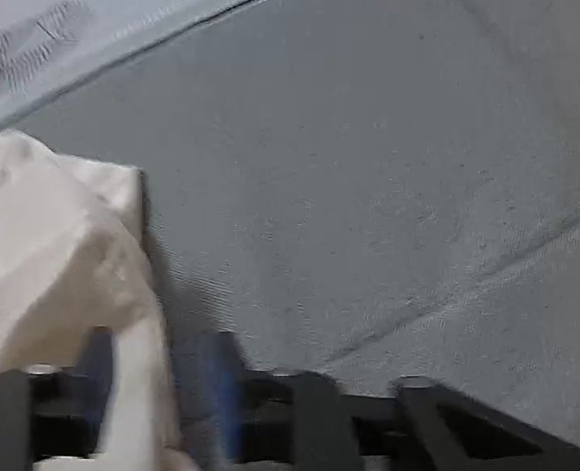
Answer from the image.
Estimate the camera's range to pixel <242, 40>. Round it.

Its depth is about 31cm.

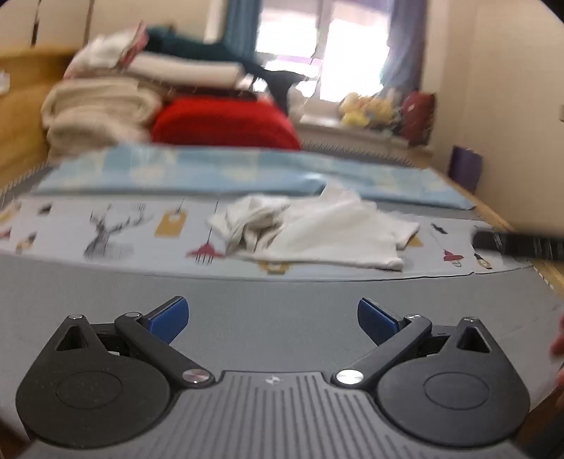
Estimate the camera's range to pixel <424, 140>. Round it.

Its depth is about 144cm.

